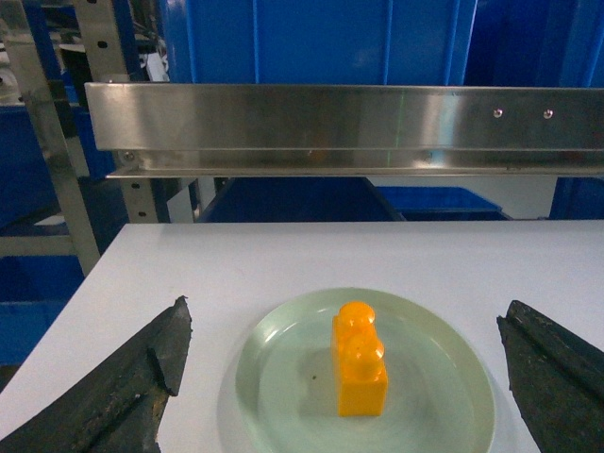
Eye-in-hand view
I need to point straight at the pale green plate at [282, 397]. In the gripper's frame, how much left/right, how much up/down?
Left by 2.9 centimeters; down by 16.9 centimeters
